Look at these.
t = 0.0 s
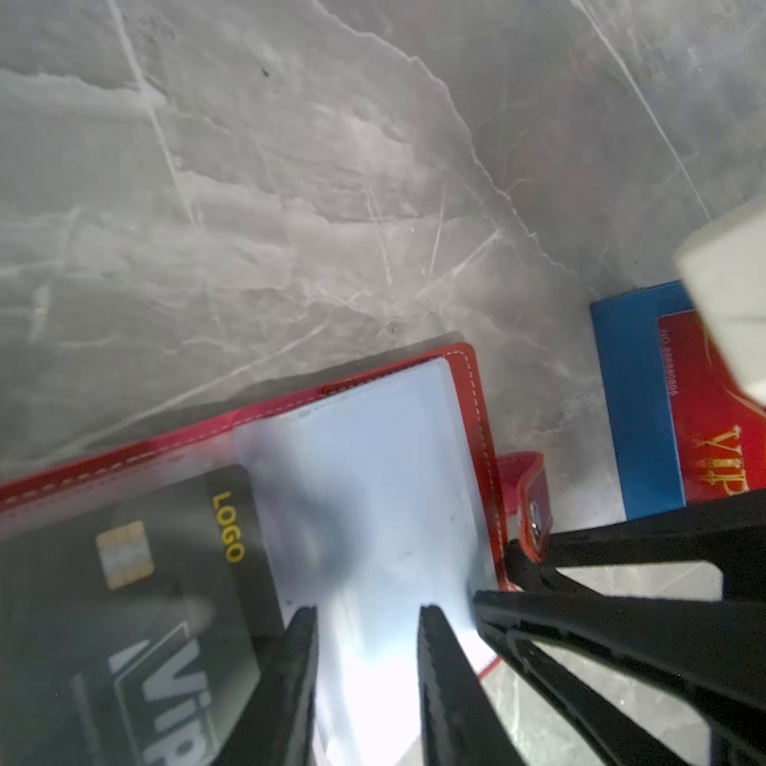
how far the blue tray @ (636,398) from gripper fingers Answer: About 151 millimetres.
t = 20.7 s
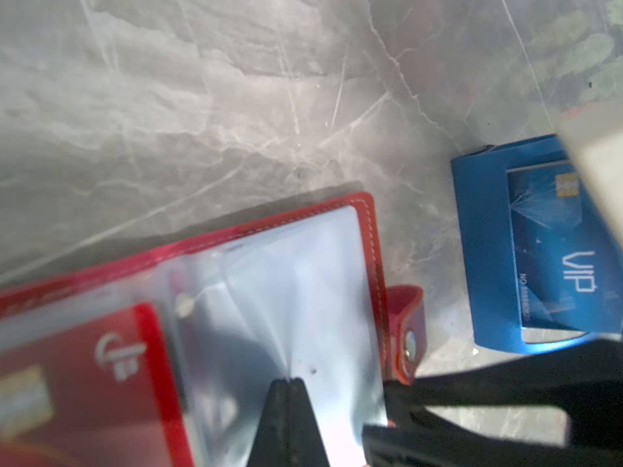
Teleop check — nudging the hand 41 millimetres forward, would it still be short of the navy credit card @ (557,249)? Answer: Yes.
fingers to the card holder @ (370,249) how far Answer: About 61 millimetres.
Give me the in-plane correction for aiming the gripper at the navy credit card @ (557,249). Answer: Right 139 millimetres and up 4 millimetres.
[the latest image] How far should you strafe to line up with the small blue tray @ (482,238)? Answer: Right 105 millimetres.
